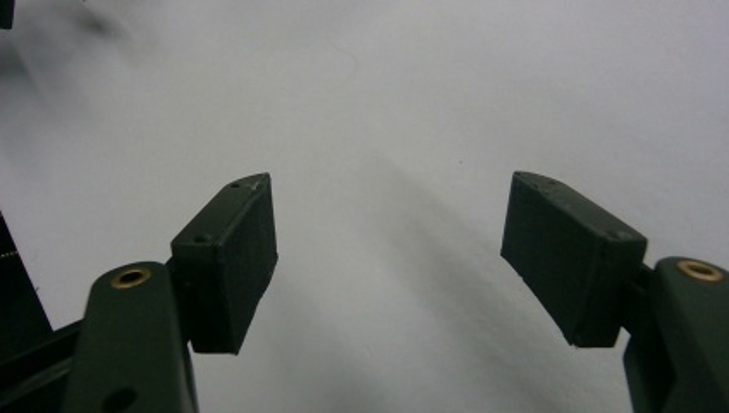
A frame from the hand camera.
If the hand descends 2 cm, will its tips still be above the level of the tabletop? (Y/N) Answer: Y.
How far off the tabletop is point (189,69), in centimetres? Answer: ~0.0 cm.
